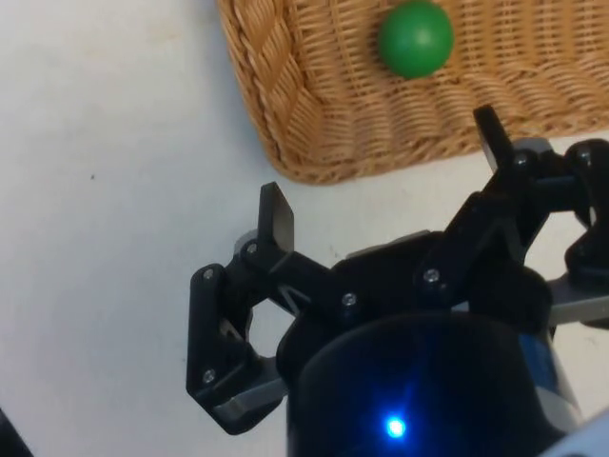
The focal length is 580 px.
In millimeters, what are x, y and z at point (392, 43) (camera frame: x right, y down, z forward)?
(50, -113, 337)

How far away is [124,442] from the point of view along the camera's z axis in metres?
0.557

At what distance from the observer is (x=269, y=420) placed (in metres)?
0.547

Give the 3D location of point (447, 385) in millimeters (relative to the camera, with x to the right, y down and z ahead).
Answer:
(26, 27, 108)

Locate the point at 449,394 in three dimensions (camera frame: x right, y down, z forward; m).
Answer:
(0.026, 0.029, 0.107)

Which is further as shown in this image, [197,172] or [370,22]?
[197,172]

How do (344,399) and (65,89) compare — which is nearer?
(344,399)

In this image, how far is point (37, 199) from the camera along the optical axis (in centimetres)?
42.7

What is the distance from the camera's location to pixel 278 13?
0.344 m

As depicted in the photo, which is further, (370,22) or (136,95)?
(136,95)

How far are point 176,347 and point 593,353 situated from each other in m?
0.364

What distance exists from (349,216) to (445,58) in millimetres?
139

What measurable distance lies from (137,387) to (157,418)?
0.134ft

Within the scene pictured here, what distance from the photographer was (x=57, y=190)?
0.424 metres

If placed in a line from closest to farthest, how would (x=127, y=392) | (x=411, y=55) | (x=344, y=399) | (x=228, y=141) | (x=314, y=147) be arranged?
(x=344, y=399)
(x=411, y=55)
(x=314, y=147)
(x=228, y=141)
(x=127, y=392)

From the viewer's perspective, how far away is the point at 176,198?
42.8 centimetres

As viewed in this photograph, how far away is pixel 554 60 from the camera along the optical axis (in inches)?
14.64

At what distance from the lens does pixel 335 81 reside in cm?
37.3

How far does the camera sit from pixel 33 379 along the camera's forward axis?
514 mm

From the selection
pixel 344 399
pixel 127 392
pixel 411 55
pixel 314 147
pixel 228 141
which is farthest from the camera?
pixel 127 392

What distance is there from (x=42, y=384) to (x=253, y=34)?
1.228ft

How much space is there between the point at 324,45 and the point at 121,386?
0.347 meters

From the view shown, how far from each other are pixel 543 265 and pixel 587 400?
0.166m
